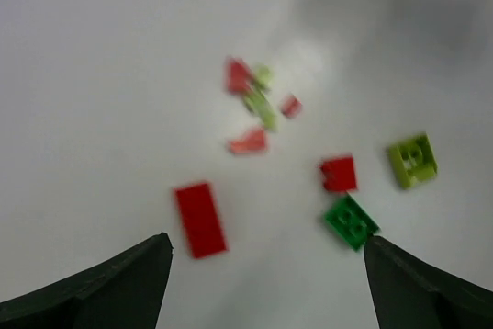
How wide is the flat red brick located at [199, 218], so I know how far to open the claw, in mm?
32 mm
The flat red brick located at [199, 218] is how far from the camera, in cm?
30.7 cm
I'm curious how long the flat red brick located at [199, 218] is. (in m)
0.063 m
